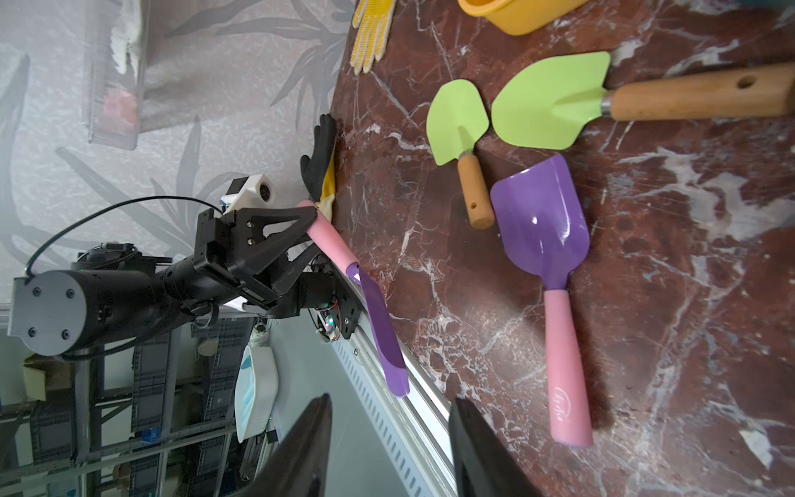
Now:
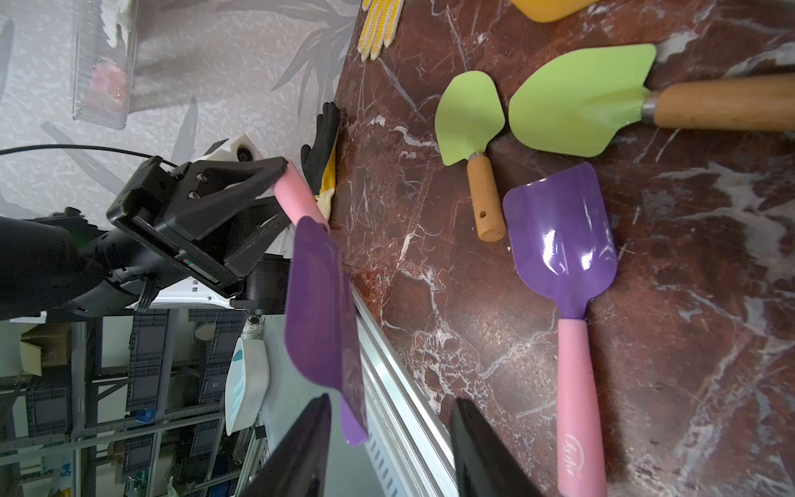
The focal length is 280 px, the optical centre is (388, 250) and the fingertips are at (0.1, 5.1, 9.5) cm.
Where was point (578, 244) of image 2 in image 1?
[557, 226]
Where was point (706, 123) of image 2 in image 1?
[651, 115]
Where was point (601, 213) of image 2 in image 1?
[574, 197]
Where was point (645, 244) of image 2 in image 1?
[612, 220]
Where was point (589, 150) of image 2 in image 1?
[561, 143]
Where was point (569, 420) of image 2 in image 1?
[556, 376]
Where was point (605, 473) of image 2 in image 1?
[590, 417]
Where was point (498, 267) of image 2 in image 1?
[490, 252]
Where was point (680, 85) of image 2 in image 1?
[630, 85]
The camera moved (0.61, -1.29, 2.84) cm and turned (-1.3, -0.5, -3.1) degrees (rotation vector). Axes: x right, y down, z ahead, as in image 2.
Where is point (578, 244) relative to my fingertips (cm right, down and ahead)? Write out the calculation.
Match in image 1: (557, 226)
Lens distortion: small
Without the rotation = (557, 226) rotated by (1.3, 0.5, 3.1) degrees = (562, 229)
Parallax in x = 562 - 578 = -16 px
Pixels from centre = 562 - 388 = 174 px
Depth = (focal length × move right - pixels from centre × move ahead) / parallax = (280 × 0.61 - 174 × 2.84) / (-16) = (170.8 - 494.16) / (-16) = -323.36 / (-16) = 20.2 cm
Right of the camera = (x - centre x) × depth / focal length = (578 - 388) × 20.2 / 280 = 13.7 cm
Down from the camera = (y - centre y) × depth / focal length = (244 - 250) × 20.2 / 280 = -0.4 cm
Offset = (right, down, depth) - fingertips = (13.7, -0.4, 20.2) - (0.1, 5.1, 9.5) = (13.6, -5.5, 10.7) cm
Between the fingers? no
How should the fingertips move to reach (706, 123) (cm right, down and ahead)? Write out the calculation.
Match in image 1: (651, 115)
Lens distortion: small
Without the rotation = (651, 115) rotated by (1.3, 0.5, 3.1) degrees = (666, 121)
Parallax in x = 666 - 706 = -40 px
Pixels from centre = 666 - 388 = 278 px
Depth = (focal length × move right - pixels from centre × move ahead) / parallax = (280 × 0.61 - 278 × 2.84) / (-40) = (170.8 - 789.52) / (-40) = -618.72 / (-40) = 15.5 cm
Right of the camera ≈ 17.7 cm
Down from the camera ≈ -6.6 cm
Offset = (right, down, depth) - fingertips = (17.7, -6.6, 15.5) - (0.1, 5.1, 9.5) = (17.6, -11.7, 6.0) cm
Between the fingers? no
